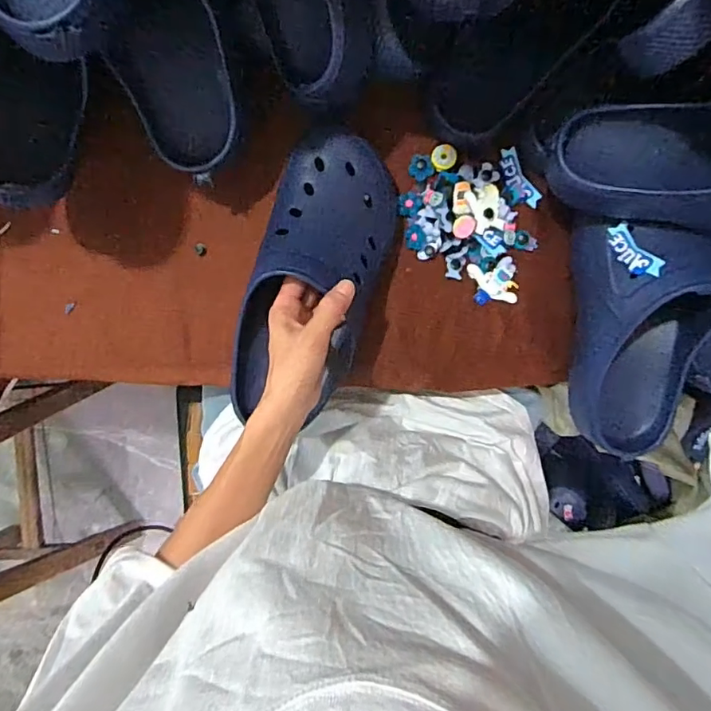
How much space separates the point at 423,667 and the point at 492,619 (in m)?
0.069

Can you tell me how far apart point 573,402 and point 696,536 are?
235 millimetres

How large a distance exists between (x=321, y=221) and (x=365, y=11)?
162 mm

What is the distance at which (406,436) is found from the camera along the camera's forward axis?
0.571 m

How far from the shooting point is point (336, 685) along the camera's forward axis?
8.46 inches

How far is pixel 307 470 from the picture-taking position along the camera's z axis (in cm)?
53.6

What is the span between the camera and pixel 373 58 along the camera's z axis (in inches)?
16.24

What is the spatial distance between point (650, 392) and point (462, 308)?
199 millimetres

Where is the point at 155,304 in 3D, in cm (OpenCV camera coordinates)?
(-20.7, -5.3, 53.4)

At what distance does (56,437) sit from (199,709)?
3.780 ft

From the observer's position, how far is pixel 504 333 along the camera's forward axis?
53.3 centimetres

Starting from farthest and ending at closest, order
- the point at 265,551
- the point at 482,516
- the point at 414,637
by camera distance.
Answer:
the point at 482,516 → the point at 265,551 → the point at 414,637

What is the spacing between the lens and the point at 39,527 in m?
1.058

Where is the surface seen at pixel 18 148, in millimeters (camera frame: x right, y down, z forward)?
(-269, -165, 413)

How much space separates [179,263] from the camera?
52.8cm

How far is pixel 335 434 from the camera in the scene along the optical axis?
0.564 meters

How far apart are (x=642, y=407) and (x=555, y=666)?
327mm

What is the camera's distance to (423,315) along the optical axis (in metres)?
0.534

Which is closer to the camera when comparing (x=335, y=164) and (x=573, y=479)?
(x=335, y=164)

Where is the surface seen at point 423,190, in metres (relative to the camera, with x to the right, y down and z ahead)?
(0.068, -0.164, 0.516)

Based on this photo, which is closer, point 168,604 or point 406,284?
point 168,604

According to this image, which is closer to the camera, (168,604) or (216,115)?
(168,604)

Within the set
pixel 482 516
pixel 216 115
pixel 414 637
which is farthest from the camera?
pixel 482 516
